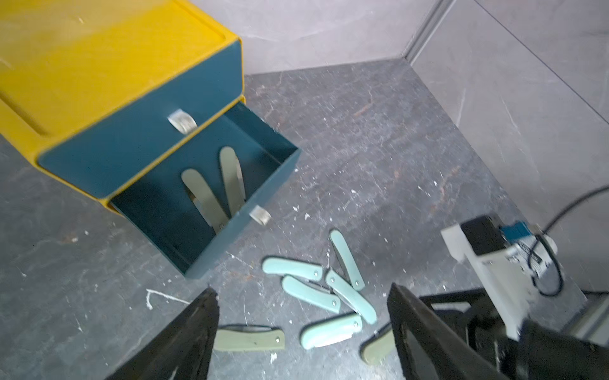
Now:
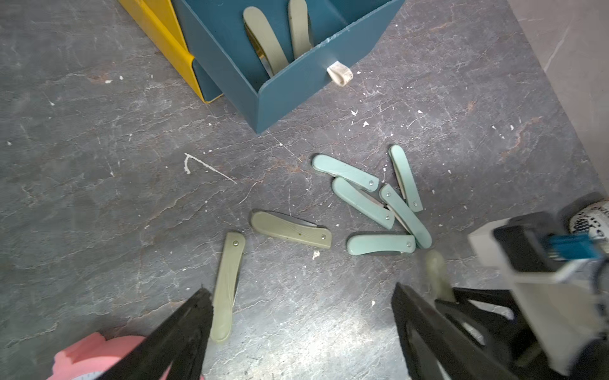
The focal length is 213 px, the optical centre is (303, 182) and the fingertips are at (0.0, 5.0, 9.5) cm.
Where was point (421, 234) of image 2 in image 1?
[365, 310]
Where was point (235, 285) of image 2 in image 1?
out of view
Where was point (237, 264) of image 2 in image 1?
out of view
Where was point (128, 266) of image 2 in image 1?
out of view
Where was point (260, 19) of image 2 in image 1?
[196, 179]
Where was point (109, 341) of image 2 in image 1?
out of view
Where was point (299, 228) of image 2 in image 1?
[255, 336]
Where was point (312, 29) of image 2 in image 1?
[242, 167]
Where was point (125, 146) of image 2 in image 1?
[91, 298]
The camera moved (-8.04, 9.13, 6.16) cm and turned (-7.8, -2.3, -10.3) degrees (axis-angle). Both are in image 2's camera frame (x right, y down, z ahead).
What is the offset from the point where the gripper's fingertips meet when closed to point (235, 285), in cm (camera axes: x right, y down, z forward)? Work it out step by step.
In image 1: out of view, so can't triangulate
Depth by eye ~ 23.3 cm
Right of the camera ~ -7.5 cm
Down from the camera ~ 10.6 cm
From the fingertips = (right, down, depth) - fingertips = (-7.5, 10.6, 23.3) - (0.0, 5.0, 9.5) = (-7.5, 5.6, 13.8) cm
Would closing now pinch that exact spot? no
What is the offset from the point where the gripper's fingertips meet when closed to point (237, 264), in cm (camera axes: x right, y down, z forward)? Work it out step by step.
In image 1: out of view, so can't triangulate
Depth by eye ~ 23.3 cm
Right of the camera ~ -7.2 cm
Down from the camera ~ 8.5 cm
From the fingertips = (right, down, depth) - fingertips = (-7.2, 8.5, 23.3) - (0.0, 5.0, 9.5) = (-7.2, 3.5, 13.8) cm
Would closing now pinch that exact spot? no
